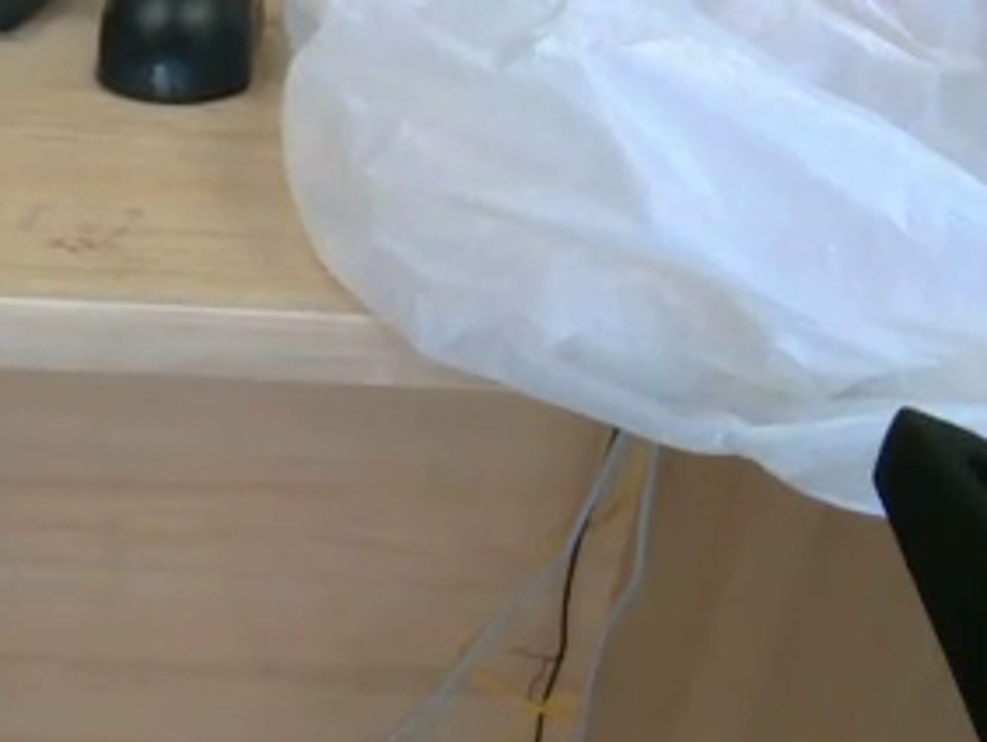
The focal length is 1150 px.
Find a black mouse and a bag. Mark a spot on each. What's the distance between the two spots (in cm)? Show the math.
Black mouse: pixel (176, 47), depth: about 35.4 cm
Bag: pixel (736, 183), depth: about 20.3 cm
Gap in the image plane: about 14.9 cm
Depth gap = 35.4 - 20.3 = 15.1 cm
Straight-line distance = sqrt(gap in the image plane^2 + depth gap^2) = sqrt(14.9^2 + 15.1^2) = 21.2 cm
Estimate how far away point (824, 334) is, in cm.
20.7
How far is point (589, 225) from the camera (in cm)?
21.2
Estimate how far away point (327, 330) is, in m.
0.256
